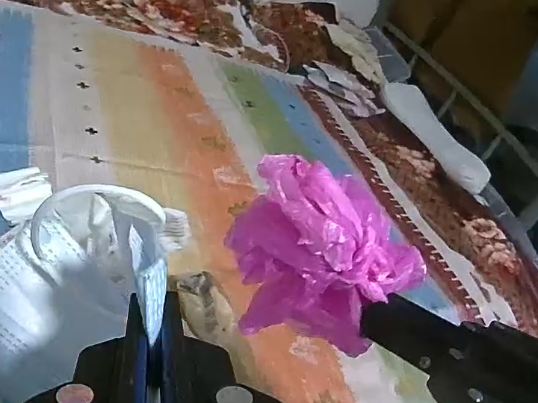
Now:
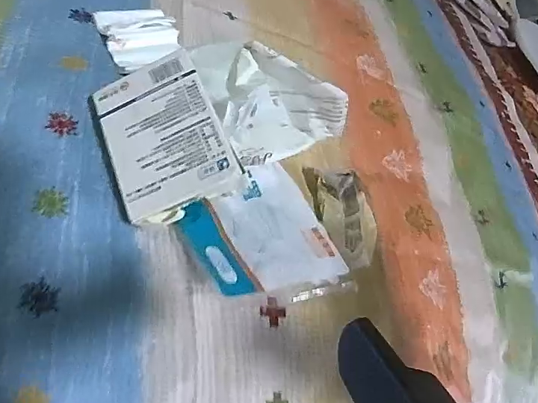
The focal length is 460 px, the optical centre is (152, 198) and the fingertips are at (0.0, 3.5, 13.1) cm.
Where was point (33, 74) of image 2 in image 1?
out of view
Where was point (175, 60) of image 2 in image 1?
[44, 212]
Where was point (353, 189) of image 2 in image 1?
[206, 286]
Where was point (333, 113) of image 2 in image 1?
[177, 230]
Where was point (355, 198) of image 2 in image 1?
[209, 292]
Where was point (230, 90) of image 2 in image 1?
[91, 228]
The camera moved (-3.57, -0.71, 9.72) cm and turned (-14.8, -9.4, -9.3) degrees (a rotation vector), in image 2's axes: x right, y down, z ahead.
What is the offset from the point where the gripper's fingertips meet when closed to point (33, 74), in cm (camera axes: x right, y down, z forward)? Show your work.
Match in image 1: out of view, so can't triangulate
Depth by eye ≈ 31.5 cm
Right of the camera ≈ -8.5 cm
Down from the camera ≈ -9.0 cm
From the fingertips = (right, down, depth) - fingertips = (-8.5, -9.0, 31.5) - (0.0, 3.5, 13.1) = (-8.5, -12.5, 18.4) cm
If I closed now, would that point be between the fingertips? no
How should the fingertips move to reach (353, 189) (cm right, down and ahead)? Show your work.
Match in image 1: (206, 286)
Lens distortion: too large to triangulate
Depth by eye ≈ 33.0 cm
Right of the camera ≈ 15.4 cm
Down from the camera ≈ -0.7 cm
From the fingertips = (right, down, depth) - fingertips = (15.4, -0.7, 33.0) - (0.0, 3.5, 13.1) = (15.4, -4.2, 19.9) cm
If I closed now, would that point be between the fingertips? no
